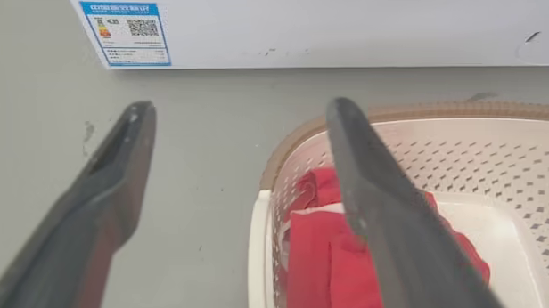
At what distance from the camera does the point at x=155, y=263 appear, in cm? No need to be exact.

45 centimetres

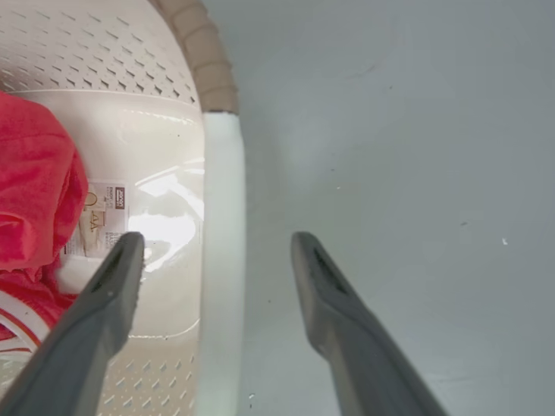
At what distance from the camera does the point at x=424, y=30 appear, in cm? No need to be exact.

27 centimetres

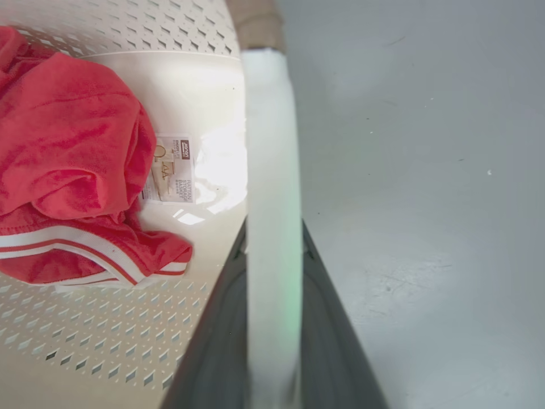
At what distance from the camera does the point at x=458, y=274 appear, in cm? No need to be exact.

27 centimetres

